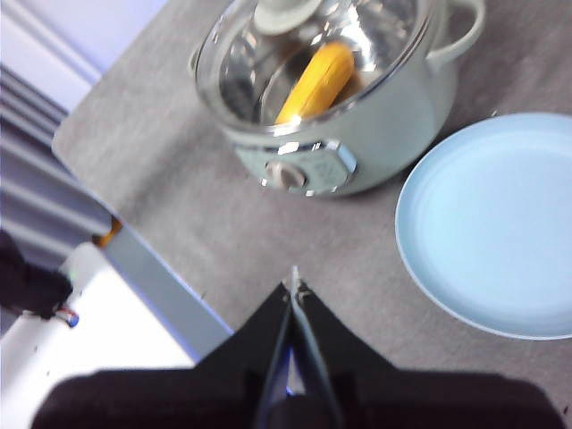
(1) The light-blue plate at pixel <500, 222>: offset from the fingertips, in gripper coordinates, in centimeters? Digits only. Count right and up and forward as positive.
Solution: [18.2, -6.4, 21.1]
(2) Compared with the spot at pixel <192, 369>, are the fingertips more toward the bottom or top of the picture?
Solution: top
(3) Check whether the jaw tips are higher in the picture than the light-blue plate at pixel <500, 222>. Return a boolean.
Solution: false
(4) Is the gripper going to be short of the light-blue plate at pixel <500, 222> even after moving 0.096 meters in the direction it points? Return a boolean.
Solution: true
